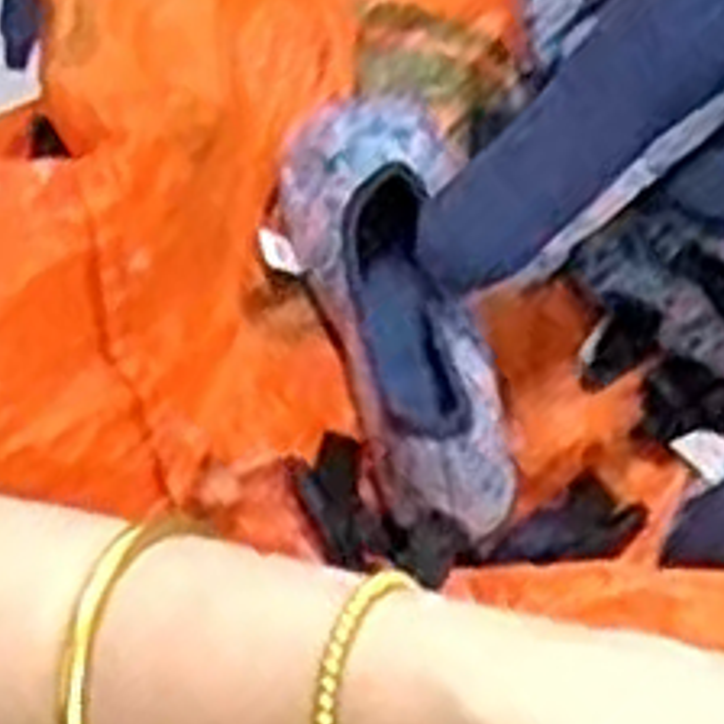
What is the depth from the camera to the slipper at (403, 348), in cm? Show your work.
Edge pixels: (377, 95), (467, 542)
Real span parallel to the image plane ≈ 23.3 cm
Span in pixels = √((467 - 377)² + (542 - 95)²) = 456 px
Focal length ≈ 1840 px
Distance from the camera = focal length × real span / span in pixels = 1840 × 23.3 / 456 = 94.0 cm
